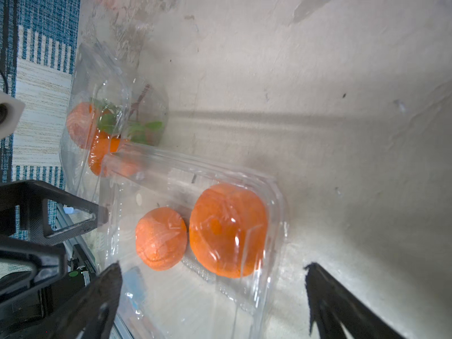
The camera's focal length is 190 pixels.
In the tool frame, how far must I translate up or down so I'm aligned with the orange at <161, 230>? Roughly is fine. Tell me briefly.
Go 5 cm down.
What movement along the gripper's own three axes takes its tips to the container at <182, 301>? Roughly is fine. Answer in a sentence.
You'd move 4 cm to the left, 14 cm down and 7 cm forward.
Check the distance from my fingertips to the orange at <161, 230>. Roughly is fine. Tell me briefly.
Around 11 cm to the orange at <161, 230>.
